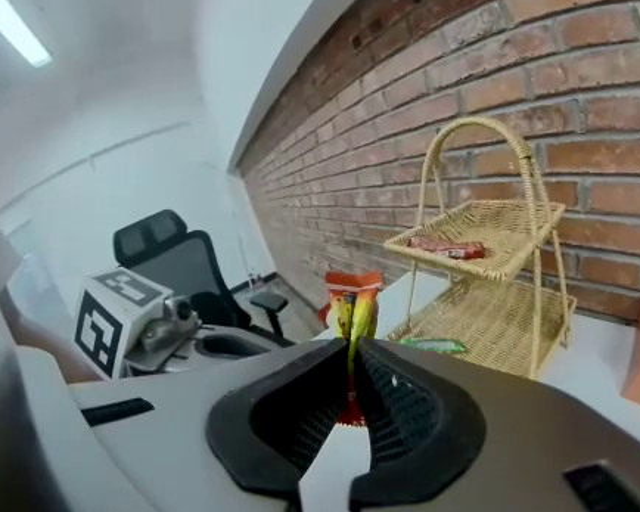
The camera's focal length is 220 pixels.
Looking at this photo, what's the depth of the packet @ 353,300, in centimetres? It's 13.1 cm away.
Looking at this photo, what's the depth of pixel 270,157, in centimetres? It's 128.4 cm away.
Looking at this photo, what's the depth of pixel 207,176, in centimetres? It's 244.6 cm away.
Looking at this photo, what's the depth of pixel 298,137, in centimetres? It's 86.7 cm away.
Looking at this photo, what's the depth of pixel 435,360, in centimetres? It's 7.7 cm away.
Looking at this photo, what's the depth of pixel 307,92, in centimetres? It's 66.5 cm away.
